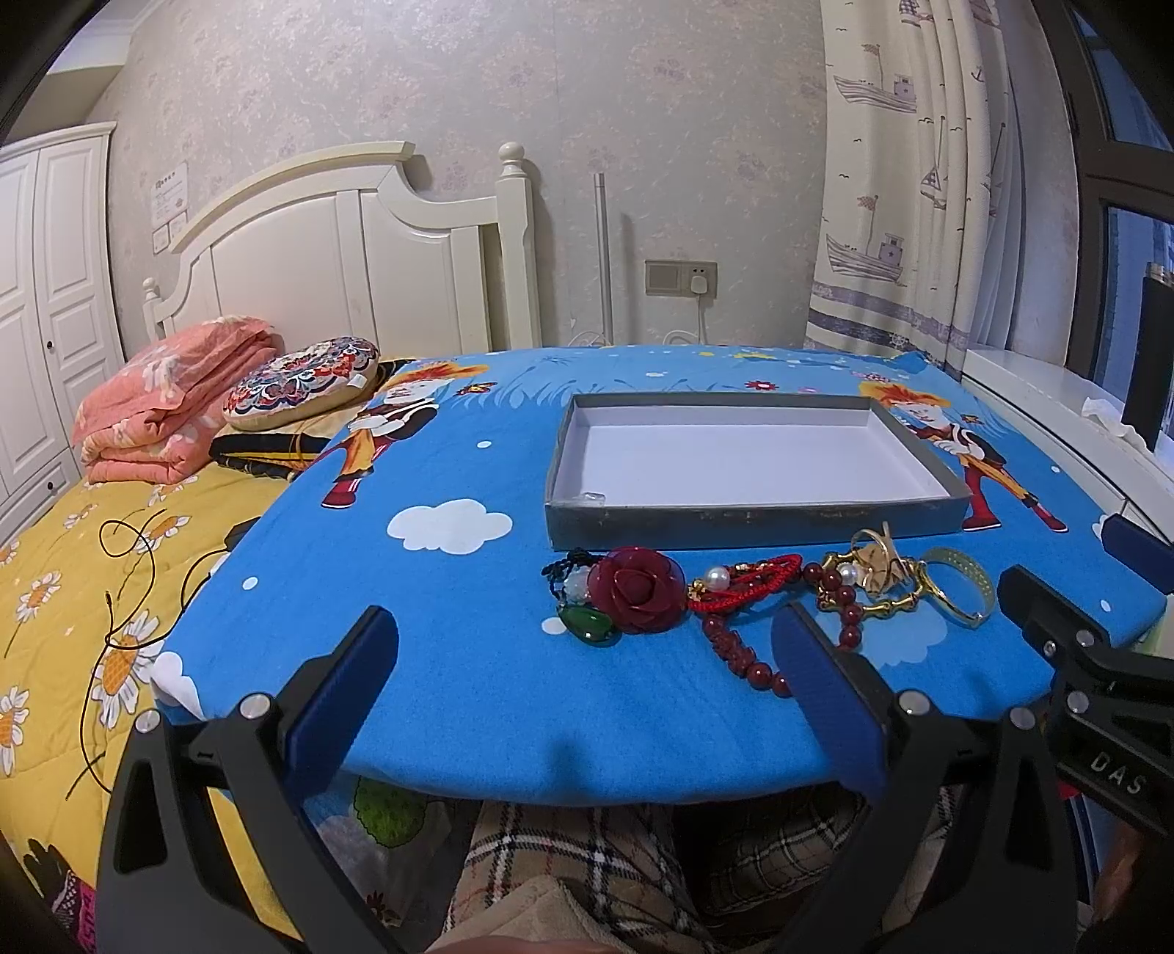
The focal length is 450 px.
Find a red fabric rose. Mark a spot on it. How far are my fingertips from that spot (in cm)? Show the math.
Where the fingertips would meet: pixel (585, 601), depth ≈ 13.1 cm
Red fabric rose: pixel (633, 584), depth ≈ 20.6 cm
Ahead = object depth − fingertip depth = 20.6 − 13.1 = 7.5 cm
Right of the fingertips ≈ 2.2 cm
Down from the fingertips ≈ 1.2 cm
Total distance = √(ahead² + right² + down²) = √(7.5² + 2.2² + 1.2²) = 7.9 cm
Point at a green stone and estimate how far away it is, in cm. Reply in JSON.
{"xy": [588, 624], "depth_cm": 20.8}
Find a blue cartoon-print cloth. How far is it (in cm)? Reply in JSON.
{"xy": [422, 518], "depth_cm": 30.0}
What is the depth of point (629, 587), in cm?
20.6
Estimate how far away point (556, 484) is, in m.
0.279
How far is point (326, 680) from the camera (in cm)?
7.3
